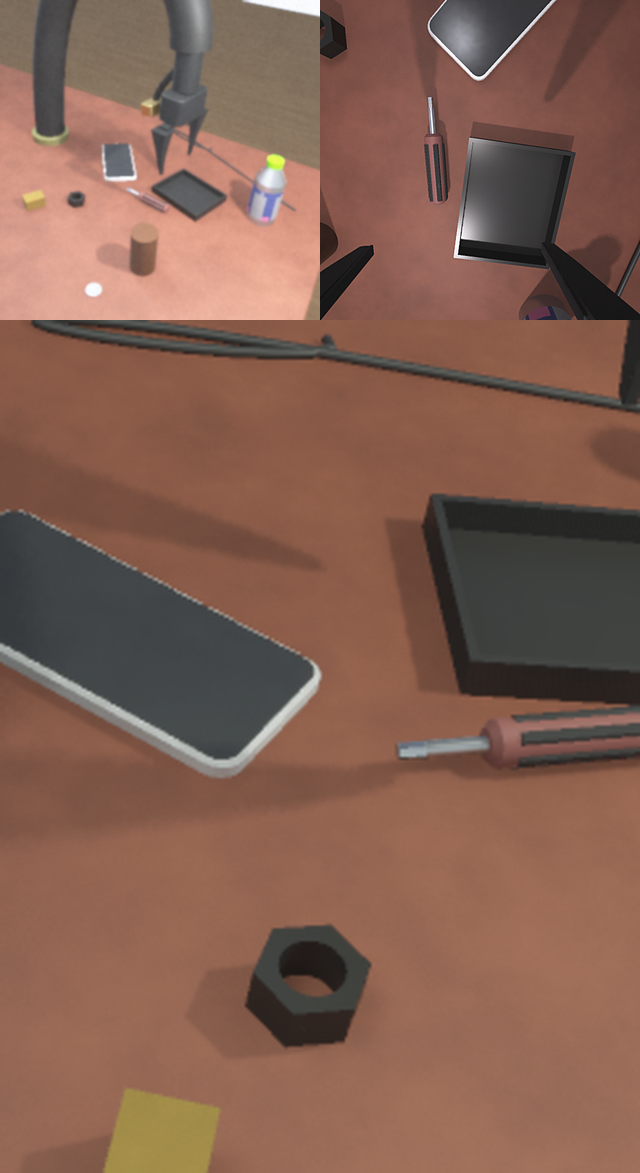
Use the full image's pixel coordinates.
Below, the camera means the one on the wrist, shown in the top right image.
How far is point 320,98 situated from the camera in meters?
0.179

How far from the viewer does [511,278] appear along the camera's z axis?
0.215 meters

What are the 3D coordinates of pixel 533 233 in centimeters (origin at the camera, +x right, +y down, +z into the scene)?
(5.9, 8.2, 20.2)

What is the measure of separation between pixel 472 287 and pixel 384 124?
210 millimetres

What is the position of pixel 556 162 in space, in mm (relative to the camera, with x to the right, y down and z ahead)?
(80, 2, 188)

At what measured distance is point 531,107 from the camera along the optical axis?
0.181m

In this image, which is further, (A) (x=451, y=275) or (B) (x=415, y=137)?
(A) (x=451, y=275)

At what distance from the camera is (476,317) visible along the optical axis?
224mm

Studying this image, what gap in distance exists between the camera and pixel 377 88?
0.178 meters

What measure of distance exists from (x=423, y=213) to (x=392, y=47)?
0.170 meters

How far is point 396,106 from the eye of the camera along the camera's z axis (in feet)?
0.593

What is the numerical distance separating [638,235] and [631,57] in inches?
7.48

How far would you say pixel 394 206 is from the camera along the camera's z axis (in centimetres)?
19.9

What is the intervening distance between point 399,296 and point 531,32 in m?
0.323

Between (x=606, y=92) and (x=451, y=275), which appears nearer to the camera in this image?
(x=606, y=92)

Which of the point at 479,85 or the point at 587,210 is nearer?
the point at 479,85

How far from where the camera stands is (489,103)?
0.181 meters
